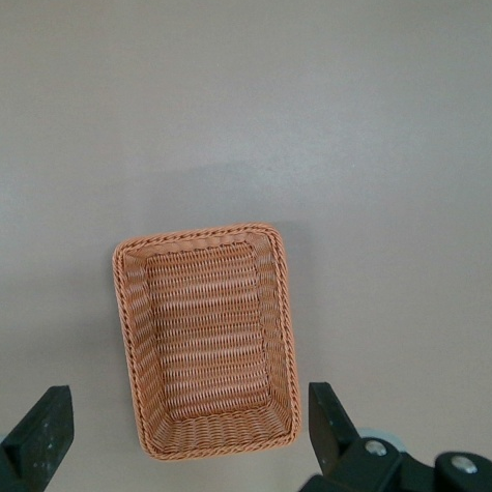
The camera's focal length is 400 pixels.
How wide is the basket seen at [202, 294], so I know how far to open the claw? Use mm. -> Edge to edge, the basket seen at [202, 294] spans 236 millimeters.
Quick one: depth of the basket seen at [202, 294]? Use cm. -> The basket seen at [202, 294] is at a depth of 62 centimeters.
